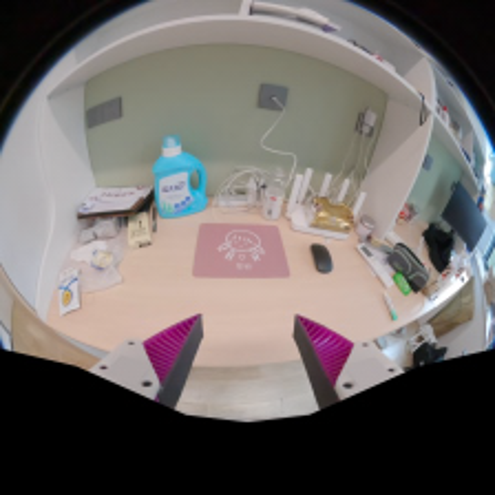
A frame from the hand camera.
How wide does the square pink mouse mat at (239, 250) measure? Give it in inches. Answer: 10.3
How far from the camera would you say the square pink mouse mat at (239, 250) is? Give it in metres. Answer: 0.561
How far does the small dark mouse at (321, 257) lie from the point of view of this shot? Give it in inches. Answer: 21.1
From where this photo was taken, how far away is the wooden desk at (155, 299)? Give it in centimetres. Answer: 42.2
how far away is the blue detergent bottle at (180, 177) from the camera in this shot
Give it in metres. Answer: 0.539
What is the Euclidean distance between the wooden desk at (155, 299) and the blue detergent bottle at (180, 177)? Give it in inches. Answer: 14.1
